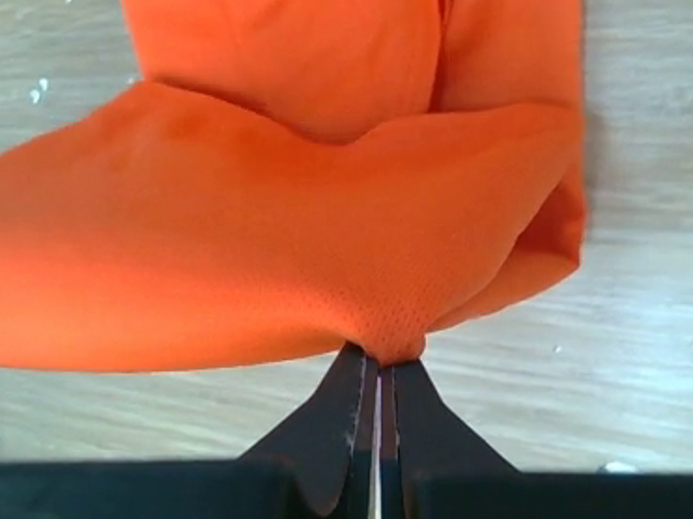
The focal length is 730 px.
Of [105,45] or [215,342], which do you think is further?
[105,45]

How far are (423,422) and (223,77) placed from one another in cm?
28.8

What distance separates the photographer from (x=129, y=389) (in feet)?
1.47

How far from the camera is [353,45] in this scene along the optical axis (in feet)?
1.06

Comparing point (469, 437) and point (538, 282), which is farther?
point (538, 282)

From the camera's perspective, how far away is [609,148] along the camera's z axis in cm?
29.1

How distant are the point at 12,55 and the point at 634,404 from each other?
1.275 ft

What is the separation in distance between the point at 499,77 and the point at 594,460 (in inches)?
6.80

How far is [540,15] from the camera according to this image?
286 millimetres

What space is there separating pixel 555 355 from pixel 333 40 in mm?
171

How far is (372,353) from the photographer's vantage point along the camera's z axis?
134mm

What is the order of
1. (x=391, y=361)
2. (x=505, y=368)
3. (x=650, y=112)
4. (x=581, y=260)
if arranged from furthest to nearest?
(x=505, y=368), (x=581, y=260), (x=650, y=112), (x=391, y=361)

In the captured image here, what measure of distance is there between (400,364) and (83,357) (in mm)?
96

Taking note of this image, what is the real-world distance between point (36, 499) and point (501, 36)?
0.29 metres

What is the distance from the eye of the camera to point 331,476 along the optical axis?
79mm

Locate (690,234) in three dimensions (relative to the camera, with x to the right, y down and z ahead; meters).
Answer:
(0.137, -0.010, 0.282)

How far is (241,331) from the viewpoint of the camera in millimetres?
161

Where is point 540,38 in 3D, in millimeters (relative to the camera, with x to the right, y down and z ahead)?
(77, -88, 288)

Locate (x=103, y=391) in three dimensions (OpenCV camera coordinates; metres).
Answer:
(-0.149, 0.081, 0.458)

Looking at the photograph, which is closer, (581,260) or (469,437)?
(469,437)

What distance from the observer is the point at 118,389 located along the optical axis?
45.2 cm

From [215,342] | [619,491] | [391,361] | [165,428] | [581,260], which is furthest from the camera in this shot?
[165,428]

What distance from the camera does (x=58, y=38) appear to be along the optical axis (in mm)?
418
